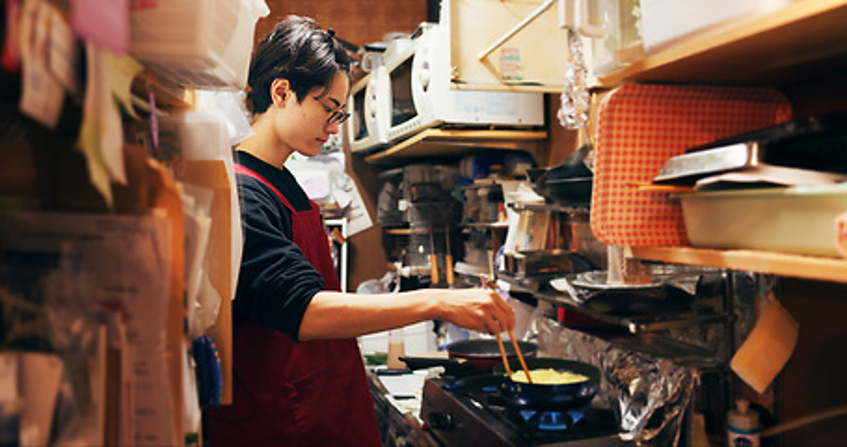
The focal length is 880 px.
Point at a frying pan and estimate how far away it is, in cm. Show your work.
Location: (471, 356)
Edge pixels: (406, 364), (537, 347)
Span in the image = √((537 - 406)² + (364 - 347)²) = 132 px
Physical span ≈ 33.1 cm
Distance from the camera = focal length × physical span / span in the image = 880 × 33.1 / 132 = 220.7 cm
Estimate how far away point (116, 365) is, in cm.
99.8
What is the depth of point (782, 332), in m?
1.554
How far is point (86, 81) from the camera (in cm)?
92.2
